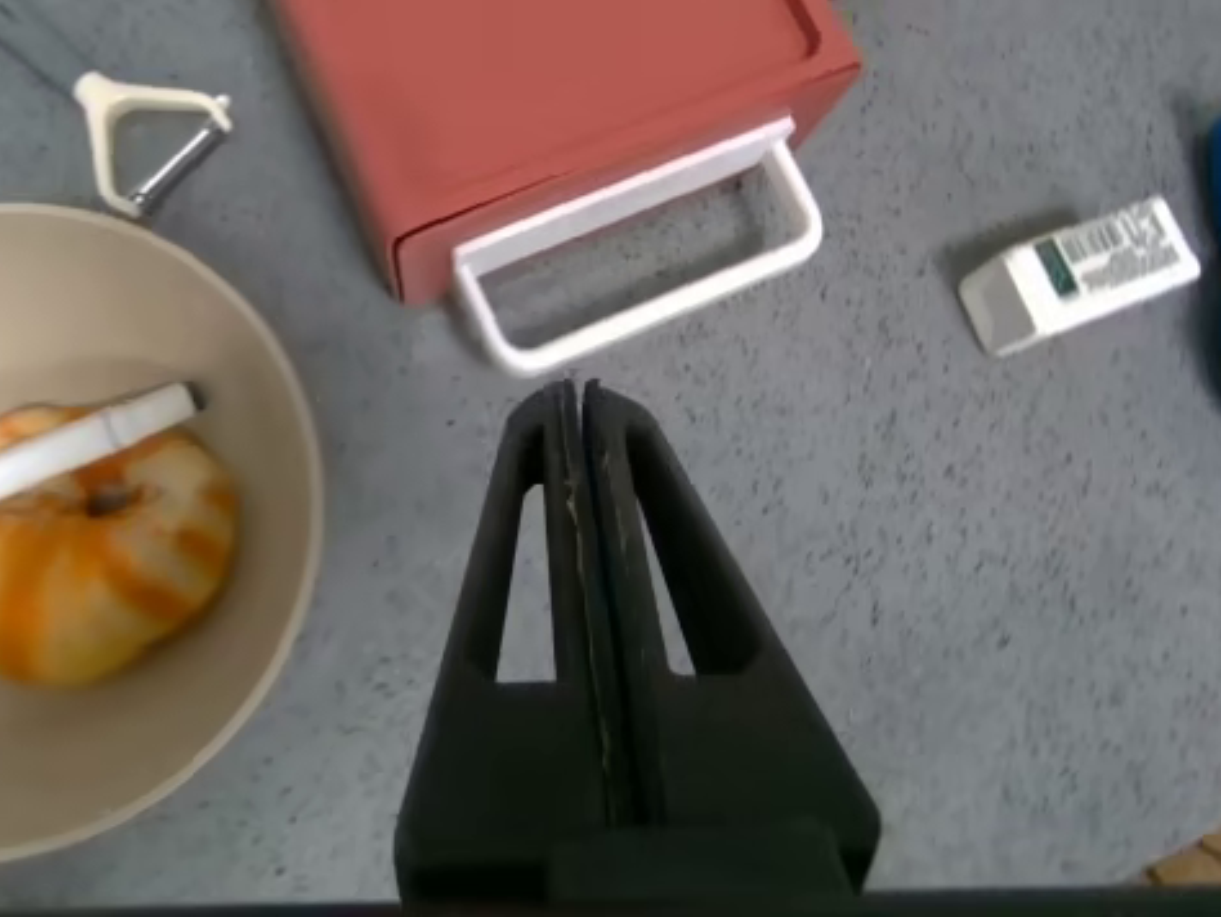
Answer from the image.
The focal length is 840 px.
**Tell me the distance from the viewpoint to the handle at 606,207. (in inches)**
about 13.0 inches

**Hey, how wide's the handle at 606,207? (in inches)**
about 2.2 inches

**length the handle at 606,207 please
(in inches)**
about 5.8 inches

